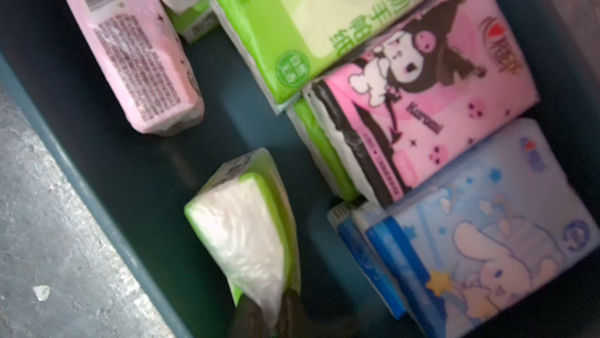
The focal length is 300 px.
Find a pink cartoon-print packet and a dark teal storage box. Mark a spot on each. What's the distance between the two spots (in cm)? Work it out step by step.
Pink cartoon-print packet: at (441, 83), depth ≈ 10.7 cm
Dark teal storage box: at (137, 176), depth ≈ 12.3 cm
Difference in the image plane ≈ 12.2 cm
Depth difference = 12.3 - 10.7 = 1.6 cm
Distance = √(difference in the image plane² + depth difference²) = √(12.2² + 1.6²) = 12.3 cm
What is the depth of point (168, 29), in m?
0.12
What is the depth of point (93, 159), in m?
0.10
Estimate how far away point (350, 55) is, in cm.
11.0
